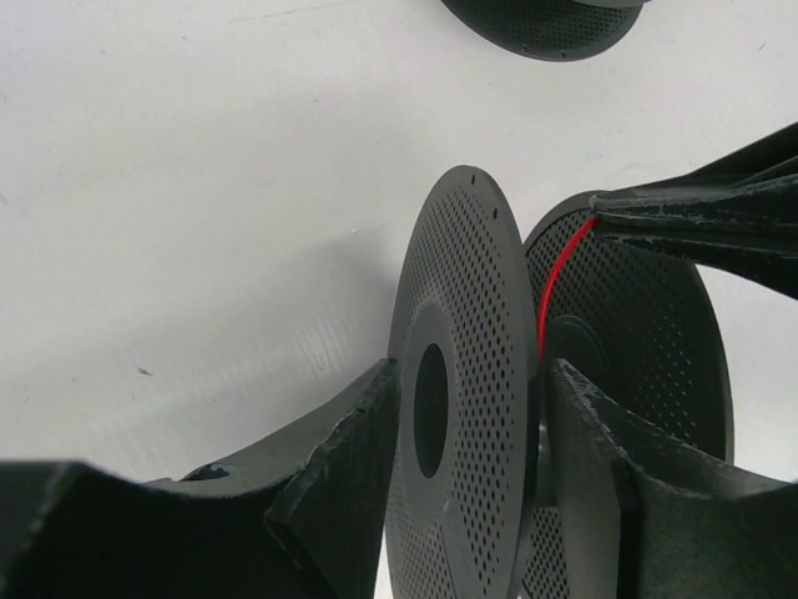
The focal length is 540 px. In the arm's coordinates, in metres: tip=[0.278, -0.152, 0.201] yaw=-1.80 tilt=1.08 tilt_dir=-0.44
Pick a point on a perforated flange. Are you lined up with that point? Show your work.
Perforated flange: pixel (461, 325)
Where the gripper would land if it went straight down: (366, 383)
Offset right in the picture ≈ 0.007 m
Offset up in the picture ≈ 0.017 m
Picture right, in the arm's axes = (cos(yaw), sin(yaw)) = (cos(-1.80), sin(-1.80)) = (-0.227, -0.974)
Picture up, in the arm's axes = (-sin(yaw), cos(yaw)) = (0.974, -0.227)
Move = offset right · picture right + offset up · picture up = 0.007 · (-0.227, -0.974) + 0.017 · (0.974, -0.227) = (0.015, -0.011) m
Target = tip + move = (0.278, -0.152) + (0.015, -0.011) = (0.293, -0.163) m
Length of the move = √(0.015² + (-0.011)²) = 0.019 m
Lined up (within 0.02 m)? 0.019 < 0.02, so yes
